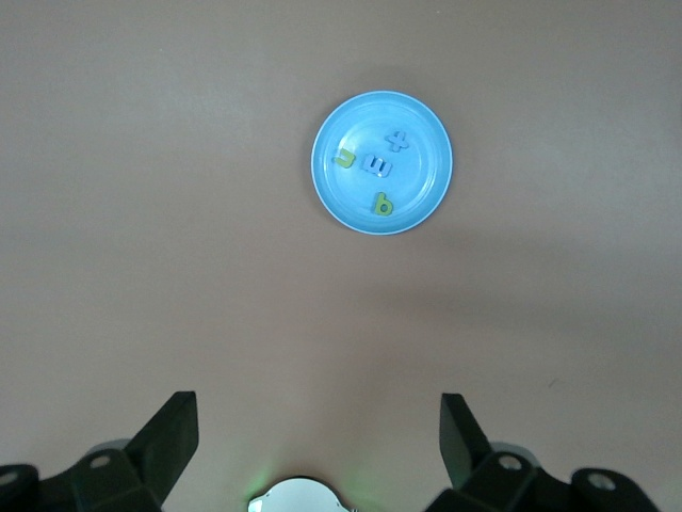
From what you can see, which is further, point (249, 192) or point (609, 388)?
point (609, 388)

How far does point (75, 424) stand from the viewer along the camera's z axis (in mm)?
711

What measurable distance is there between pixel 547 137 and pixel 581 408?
1.493ft

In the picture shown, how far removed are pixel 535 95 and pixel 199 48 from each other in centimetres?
48.1

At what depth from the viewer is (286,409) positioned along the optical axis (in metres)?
0.70

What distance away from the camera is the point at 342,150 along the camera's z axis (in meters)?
0.60

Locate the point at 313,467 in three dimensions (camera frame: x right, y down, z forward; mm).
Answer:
(-54, 366, 727)

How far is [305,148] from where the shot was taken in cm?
60.6

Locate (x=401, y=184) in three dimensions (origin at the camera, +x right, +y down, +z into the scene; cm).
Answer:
(8.4, -11.3, 61.0)

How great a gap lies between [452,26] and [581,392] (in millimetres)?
613

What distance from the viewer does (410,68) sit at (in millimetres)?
581

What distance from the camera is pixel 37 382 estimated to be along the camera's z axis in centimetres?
69.3

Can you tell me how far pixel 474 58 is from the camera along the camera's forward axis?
0.58 meters

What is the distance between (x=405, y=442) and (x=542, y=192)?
0.47m

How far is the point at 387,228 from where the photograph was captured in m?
0.61

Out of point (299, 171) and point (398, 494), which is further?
point (398, 494)

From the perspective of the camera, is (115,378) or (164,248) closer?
(164,248)

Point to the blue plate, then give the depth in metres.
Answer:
[421, 187], 0.609 metres
